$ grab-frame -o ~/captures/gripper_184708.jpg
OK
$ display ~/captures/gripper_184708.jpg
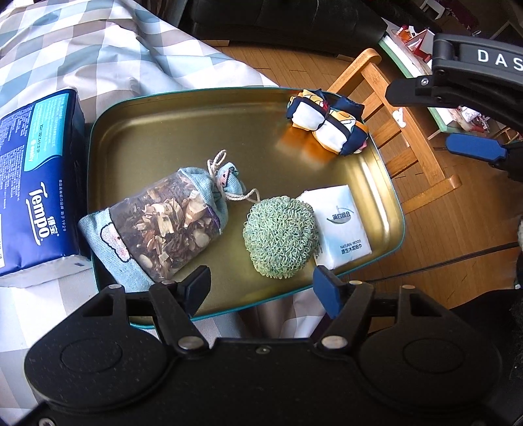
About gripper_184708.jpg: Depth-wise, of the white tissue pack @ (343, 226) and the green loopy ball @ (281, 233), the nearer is the green loopy ball.
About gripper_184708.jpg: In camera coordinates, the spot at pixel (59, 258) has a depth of 11.1 centimetres.
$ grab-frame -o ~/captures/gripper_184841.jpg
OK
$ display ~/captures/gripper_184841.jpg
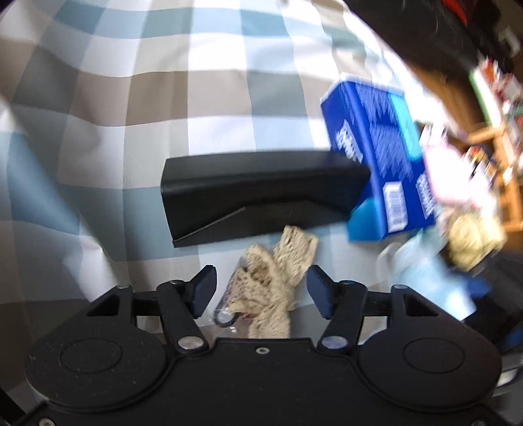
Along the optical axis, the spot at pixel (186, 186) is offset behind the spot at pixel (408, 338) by 9.1 centimetres.
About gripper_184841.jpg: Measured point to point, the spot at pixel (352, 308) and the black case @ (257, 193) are 10.7 centimetres apart.
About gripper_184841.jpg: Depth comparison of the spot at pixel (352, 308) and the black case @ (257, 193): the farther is the black case @ (257, 193).
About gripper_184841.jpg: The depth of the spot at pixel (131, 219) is 18.1 centimetres.
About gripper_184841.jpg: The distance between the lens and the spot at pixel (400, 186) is 19.3 centimetres.
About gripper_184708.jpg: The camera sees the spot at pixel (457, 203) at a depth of 108.7 centimetres.
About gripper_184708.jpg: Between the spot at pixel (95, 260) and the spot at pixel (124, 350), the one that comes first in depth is the spot at pixel (124, 350).
